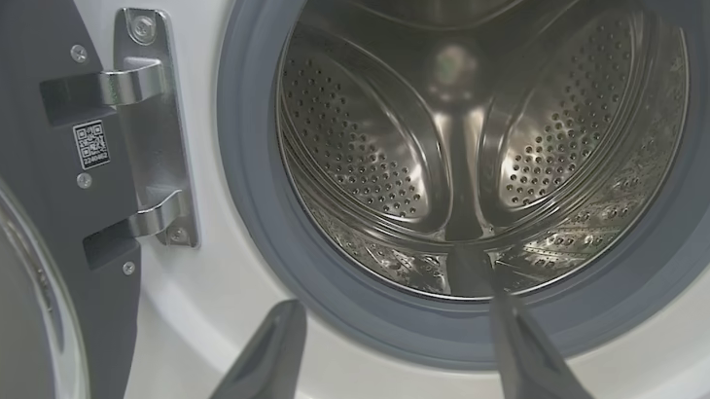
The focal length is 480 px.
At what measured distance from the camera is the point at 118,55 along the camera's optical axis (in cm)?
25.9

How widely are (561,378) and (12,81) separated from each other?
0.679 ft

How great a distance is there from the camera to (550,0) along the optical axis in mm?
500

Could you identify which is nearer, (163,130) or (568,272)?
(163,130)

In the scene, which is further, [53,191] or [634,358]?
[634,358]

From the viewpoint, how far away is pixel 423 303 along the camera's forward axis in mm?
366

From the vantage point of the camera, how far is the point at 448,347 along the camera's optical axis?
343mm

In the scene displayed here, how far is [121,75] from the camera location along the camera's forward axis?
241 millimetres

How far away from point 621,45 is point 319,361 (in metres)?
0.462

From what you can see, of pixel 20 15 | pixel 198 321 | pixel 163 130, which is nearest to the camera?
pixel 20 15

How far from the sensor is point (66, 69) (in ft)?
0.697

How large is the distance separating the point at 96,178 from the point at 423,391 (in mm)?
265

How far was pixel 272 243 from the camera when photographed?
309 mm

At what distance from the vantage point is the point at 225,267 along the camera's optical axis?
0.322 meters

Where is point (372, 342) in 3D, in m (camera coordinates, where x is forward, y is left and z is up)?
(0.340, -0.013, -0.102)

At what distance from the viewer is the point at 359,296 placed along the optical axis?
34.0 centimetres

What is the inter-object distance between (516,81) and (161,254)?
16.57 inches

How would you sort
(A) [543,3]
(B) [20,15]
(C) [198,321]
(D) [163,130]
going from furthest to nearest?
(A) [543,3]
(C) [198,321]
(D) [163,130]
(B) [20,15]

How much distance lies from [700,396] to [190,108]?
39.5 cm

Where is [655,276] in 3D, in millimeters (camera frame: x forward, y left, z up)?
(298, -199, -52)

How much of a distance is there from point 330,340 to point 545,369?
11.10 inches

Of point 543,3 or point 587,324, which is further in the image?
point 543,3

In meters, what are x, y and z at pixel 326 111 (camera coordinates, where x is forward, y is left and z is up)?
(0.577, 0.033, 0.102)
